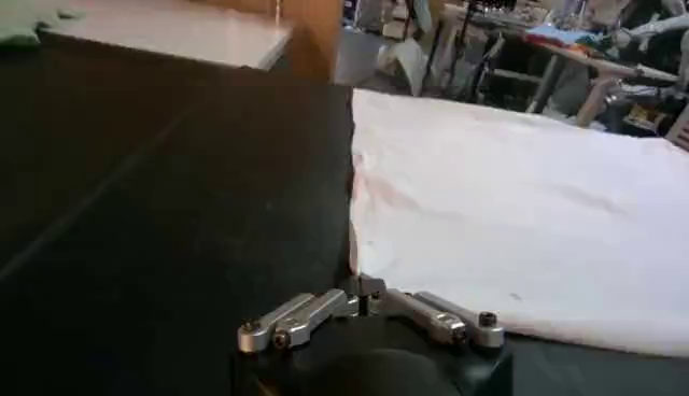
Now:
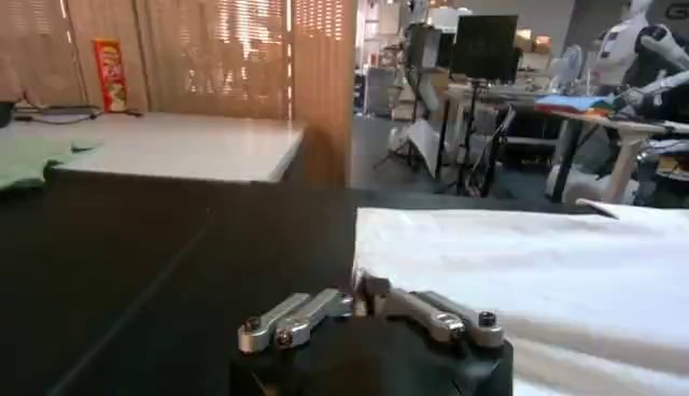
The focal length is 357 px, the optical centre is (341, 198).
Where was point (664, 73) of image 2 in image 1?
[658, 16]
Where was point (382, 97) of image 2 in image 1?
[375, 10]
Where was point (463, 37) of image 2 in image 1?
out of view
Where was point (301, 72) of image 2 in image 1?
out of view
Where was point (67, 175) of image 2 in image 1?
[59, 39]
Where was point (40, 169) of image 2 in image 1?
[33, 28]
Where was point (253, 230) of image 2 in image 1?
[245, 104]
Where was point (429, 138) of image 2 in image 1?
[416, 60]
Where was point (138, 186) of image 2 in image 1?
[134, 58]
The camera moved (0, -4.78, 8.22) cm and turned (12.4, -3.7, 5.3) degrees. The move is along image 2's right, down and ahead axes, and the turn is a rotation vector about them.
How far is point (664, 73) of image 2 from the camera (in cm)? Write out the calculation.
Match in image 1: (658, 16)
Lens distortion: small
With the camera's turn undone = (658, 16) rotated by (-12.4, 3.7, -5.3) degrees = (655, 70)
Disparity in x = 655 − 664 = -9 px, too small to triangulate
Estimated depth ≈ 241.9 cm
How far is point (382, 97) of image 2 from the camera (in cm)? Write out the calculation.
Match in image 1: (375, 10)
Lens distortion: small
With the camera's turn undone = (375, 10) rotated by (-12.4, 3.7, -5.3) degrees = (382, 96)
Disparity in y = 96 − 97 = -1 px, too small to triangulate
Estimated depth ≈ 641.8 cm
